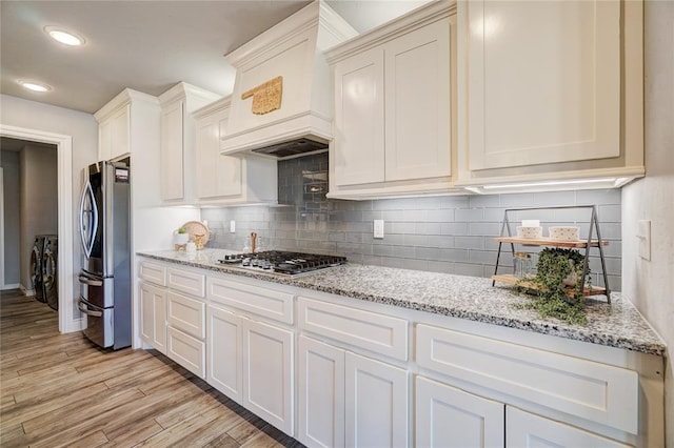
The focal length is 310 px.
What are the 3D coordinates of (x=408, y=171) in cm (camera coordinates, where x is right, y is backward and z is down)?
(36, -156, -26)

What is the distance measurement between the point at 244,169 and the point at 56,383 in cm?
216

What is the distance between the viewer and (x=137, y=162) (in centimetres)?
303

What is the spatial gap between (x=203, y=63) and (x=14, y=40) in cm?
120

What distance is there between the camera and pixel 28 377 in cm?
245

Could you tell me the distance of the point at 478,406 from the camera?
1.05 m

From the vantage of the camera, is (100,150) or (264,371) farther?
(100,150)

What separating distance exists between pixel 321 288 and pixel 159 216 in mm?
2477

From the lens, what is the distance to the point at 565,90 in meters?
1.10

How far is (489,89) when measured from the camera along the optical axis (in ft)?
4.12

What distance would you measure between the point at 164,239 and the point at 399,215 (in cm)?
254

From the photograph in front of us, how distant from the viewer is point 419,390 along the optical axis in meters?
1.18

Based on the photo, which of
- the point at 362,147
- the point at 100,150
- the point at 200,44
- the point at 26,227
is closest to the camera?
the point at 362,147

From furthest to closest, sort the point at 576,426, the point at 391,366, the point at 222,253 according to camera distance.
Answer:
the point at 222,253 → the point at 391,366 → the point at 576,426

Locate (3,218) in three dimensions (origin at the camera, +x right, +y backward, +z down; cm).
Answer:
(-563, -523, -10)

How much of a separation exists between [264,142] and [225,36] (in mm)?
785

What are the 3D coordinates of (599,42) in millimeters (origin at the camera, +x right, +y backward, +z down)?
(872, -1028, -603)

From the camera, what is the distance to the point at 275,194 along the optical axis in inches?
104

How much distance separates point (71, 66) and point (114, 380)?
2502 millimetres

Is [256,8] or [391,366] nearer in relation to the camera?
[391,366]

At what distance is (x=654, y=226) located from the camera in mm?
896

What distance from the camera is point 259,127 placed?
201 centimetres

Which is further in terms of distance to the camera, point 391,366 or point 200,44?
point 200,44
